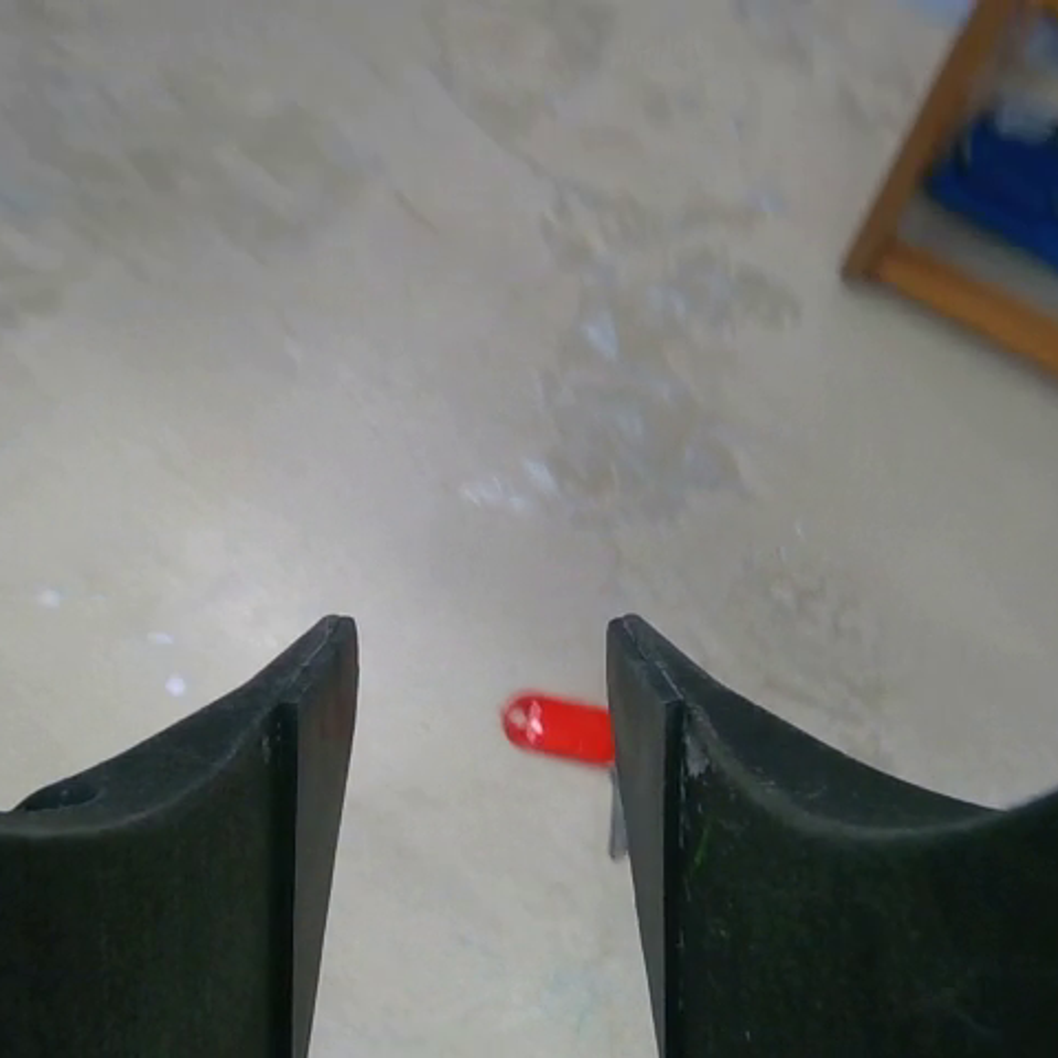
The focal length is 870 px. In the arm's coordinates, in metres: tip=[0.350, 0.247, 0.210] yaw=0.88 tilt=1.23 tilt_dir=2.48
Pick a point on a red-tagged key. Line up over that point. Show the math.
Red-tagged key: pixel (549, 726)
Where the gripper would land: (529, 750)
Gap right in the picture: about 0.008 m
Gap up in the picture: about 0.009 m
Picture right, in the arm's axes = (cos(yaw), sin(yaw)) = (cos(0.88), sin(0.88)) = (0.637, 0.771)
Picture up, in the arm's axes = (-sin(yaw), cos(yaw)) = (-0.771, 0.637)
Move = gap right * picture right + gap up * picture up = 0.008 * (0.637, 0.771) + 0.009 * (-0.771, 0.637) = (-0.002, 0.012) m
Target = tip + move = (0.350, 0.247) + (-0.002, 0.012) = (0.348, 0.259) m
Distance to move = sqrt((-0.002)^2 + 0.012^2) = 0.012 m
Lined up before the move (within 0.02 m)? 0.012 < 0.02, so yes
